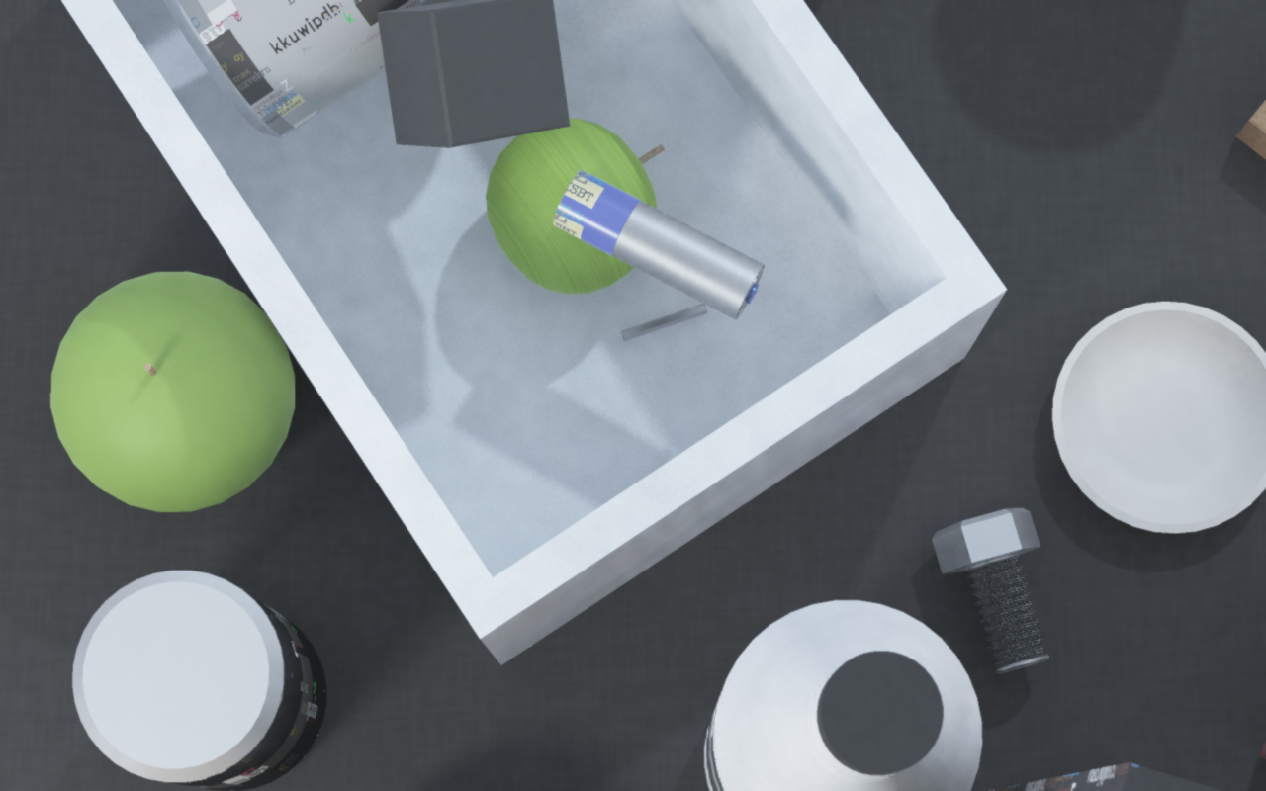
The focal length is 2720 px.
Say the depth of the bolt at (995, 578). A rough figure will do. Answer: Approximately 948 mm
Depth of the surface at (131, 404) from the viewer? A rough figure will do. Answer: Approximately 905 mm
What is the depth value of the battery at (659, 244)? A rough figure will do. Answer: Approximately 903 mm
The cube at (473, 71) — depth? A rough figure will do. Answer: Approximately 869 mm
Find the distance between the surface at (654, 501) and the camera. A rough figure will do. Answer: Approximately 854 mm
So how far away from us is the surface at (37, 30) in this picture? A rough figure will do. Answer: Approximately 1006 mm
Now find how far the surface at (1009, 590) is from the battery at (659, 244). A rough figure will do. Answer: Approximately 175 mm
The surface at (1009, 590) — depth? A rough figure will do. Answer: Approximately 945 mm
